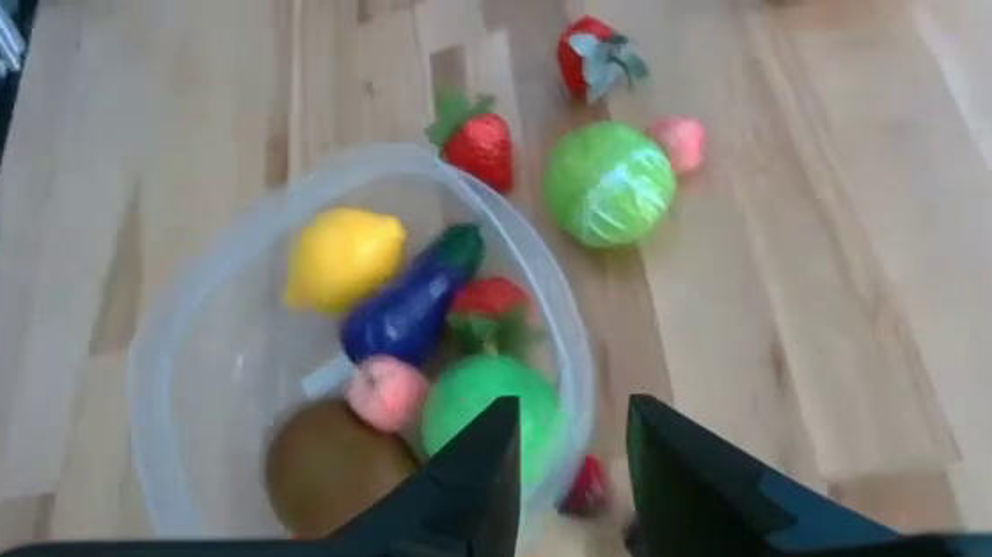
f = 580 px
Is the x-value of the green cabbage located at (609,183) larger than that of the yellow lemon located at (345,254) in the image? Yes.
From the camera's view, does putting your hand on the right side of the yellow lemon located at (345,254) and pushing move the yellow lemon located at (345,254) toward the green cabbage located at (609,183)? No.
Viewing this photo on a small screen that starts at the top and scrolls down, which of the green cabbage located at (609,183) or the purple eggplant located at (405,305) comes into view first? The green cabbage.
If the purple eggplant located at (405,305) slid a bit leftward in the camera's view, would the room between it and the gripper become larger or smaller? Larger.
